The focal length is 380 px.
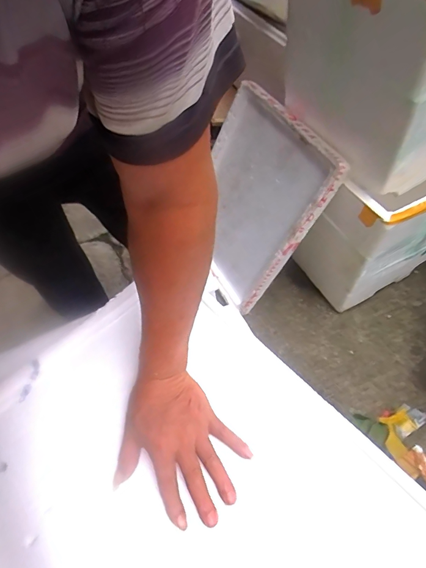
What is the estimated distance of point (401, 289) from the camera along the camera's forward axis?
1270mm

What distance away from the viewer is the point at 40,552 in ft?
1.442

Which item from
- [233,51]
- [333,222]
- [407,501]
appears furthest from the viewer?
[333,222]

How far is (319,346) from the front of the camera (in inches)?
47.29

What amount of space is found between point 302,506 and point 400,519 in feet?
0.342

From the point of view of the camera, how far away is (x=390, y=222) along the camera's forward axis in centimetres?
87.5

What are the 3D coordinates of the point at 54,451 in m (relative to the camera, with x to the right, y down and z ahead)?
(-0.199, 0.209, 0.488)

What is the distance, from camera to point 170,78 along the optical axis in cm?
24.1

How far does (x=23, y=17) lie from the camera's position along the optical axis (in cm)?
19.2

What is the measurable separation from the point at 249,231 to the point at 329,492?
821 mm

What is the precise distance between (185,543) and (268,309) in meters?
0.861

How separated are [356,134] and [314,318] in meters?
0.621

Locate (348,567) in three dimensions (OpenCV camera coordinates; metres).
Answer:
(0.144, 0.302, 0.425)

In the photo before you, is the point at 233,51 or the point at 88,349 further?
the point at 88,349

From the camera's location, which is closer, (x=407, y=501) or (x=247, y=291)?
(x=407, y=501)

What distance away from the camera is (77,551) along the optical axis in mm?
444

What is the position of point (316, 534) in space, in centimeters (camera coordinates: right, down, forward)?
(11.7, 28.3, 45.0)

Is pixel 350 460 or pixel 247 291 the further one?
pixel 247 291

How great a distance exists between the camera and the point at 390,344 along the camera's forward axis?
1193mm

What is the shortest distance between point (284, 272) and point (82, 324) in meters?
0.937

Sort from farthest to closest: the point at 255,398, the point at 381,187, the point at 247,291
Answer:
1. the point at 247,291
2. the point at 381,187
3. the point at 255,398

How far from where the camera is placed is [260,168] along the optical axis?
110.1 centimetres

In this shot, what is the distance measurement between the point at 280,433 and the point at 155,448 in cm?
16.3
